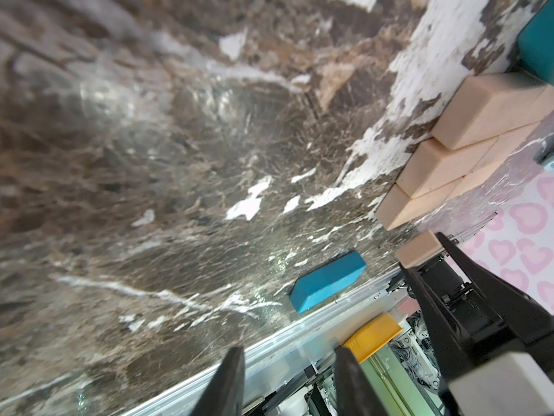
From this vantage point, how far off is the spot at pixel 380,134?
The spot at pixel 380,134 sits 11.9 centimeters from the camera.

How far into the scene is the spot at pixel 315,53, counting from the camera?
Measured from the camera, the spot at pixel 315,53 is 7.3 centimeters away.

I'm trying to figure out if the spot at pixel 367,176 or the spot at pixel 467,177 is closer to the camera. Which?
In the depth comparison of the spot at pixel 367,176 and the spot at pixel 467,177, the closer one is the spot at pixel 367,176.

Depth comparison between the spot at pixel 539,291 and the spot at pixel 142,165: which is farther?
Of the spot at pixel 539,291 and the spot at pixel 142,165, the more remote from the camera is the spot at pixel 539,291.

